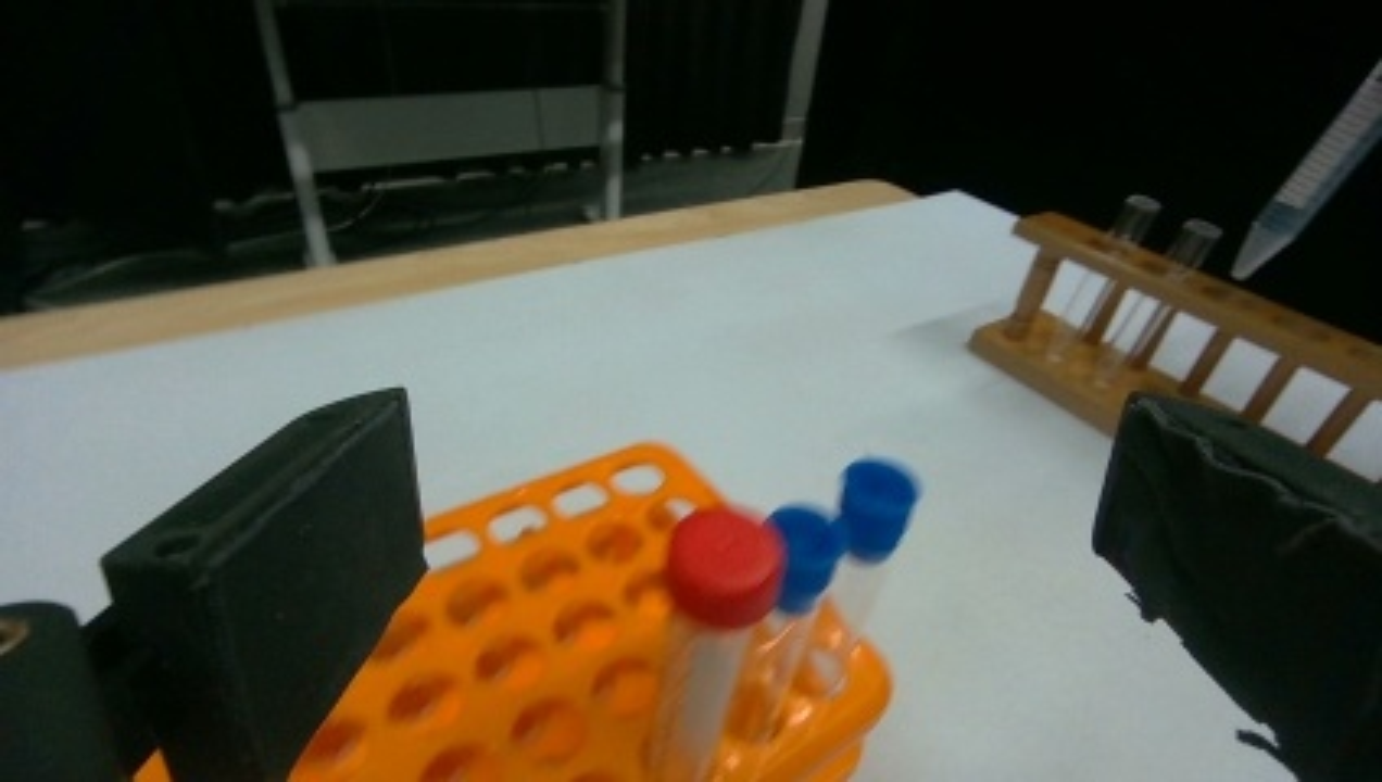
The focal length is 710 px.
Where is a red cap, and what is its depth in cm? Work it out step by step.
Pixel: (728, 558)
Opposite edges: (717, 627), (732, 510)
Span in the image = sqrt((732 - 717)^2 + (627 - 510)^2) = 118 px
Actual span: about 2.1 cm
Depth = focal length * actual span / span in the image = 710 * 2.1 / 118 = 12.6 cm
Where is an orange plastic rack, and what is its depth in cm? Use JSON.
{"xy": [500, 692], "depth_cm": 18.0}
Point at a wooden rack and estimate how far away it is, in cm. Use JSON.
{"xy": [1302, 340], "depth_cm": 29.9}
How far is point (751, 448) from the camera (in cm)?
34.2
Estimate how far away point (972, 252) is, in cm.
56.2
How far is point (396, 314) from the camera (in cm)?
40.8
